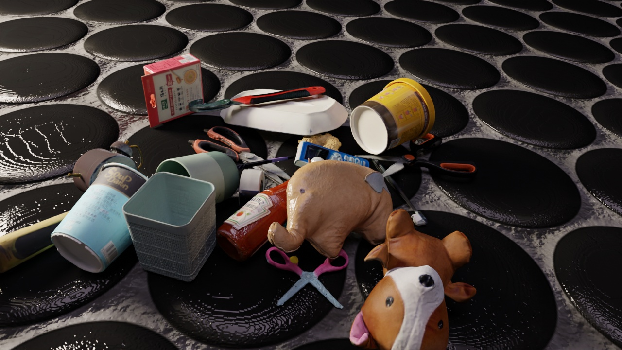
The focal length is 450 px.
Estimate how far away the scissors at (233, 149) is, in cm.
80.9
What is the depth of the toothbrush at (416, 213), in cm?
76.4
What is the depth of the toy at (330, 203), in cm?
62.4
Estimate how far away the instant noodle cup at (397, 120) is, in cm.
81.0
